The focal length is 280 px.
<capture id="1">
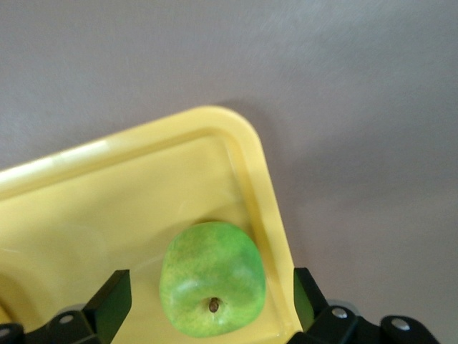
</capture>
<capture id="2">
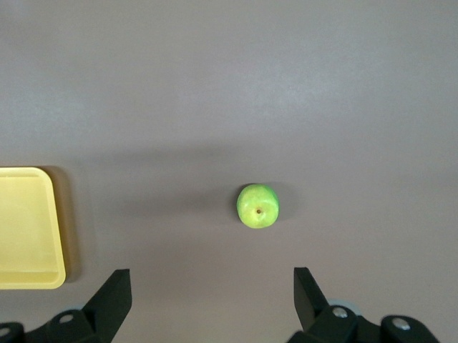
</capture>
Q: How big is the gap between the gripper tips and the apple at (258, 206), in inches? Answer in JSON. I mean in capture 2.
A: {"value_in": 13.2}
